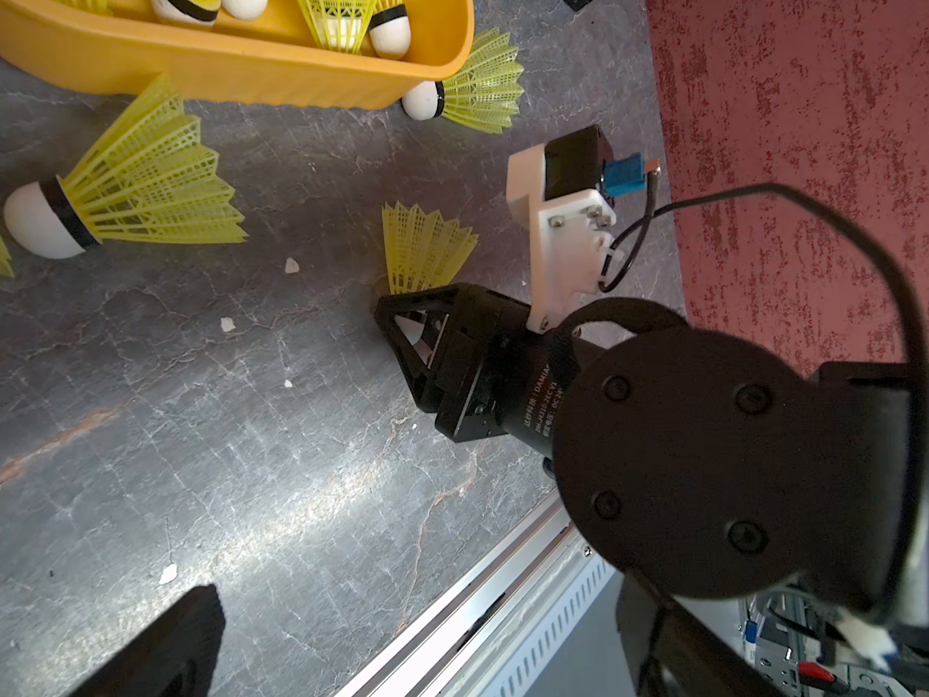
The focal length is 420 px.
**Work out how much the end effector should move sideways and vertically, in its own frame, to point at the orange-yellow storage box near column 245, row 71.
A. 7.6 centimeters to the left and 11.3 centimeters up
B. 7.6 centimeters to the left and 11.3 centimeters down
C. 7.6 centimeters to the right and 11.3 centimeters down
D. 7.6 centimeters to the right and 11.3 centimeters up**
A. 7.6 centimeters to the left and 11.3 centimeters up

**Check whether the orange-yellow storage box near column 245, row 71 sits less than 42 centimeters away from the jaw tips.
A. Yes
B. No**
A. Yes

